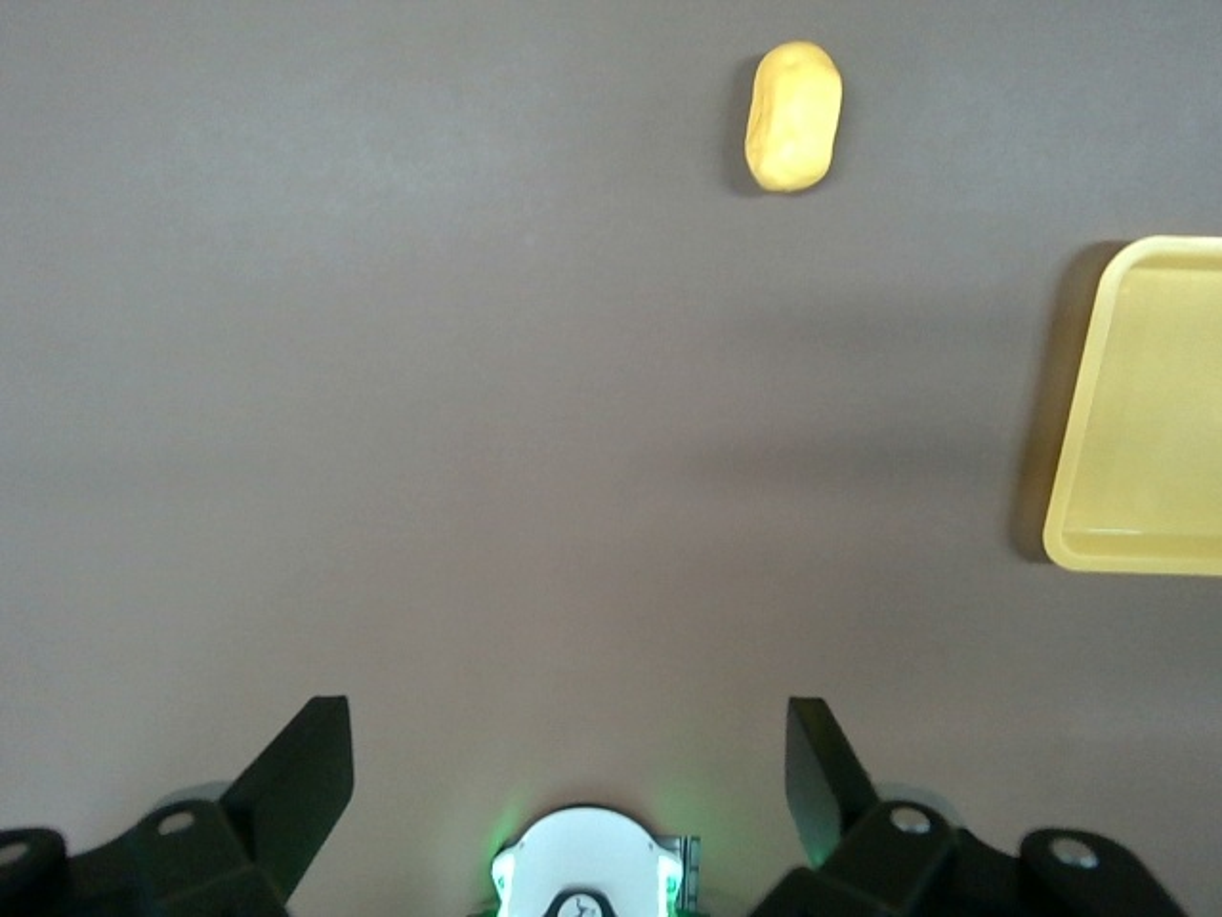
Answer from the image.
1. Looking at the potato at (795, 96), how wide is it?
2.3 inches
2. Tell me the distance between the camera and the potato at (795, 96).
19.0 inches
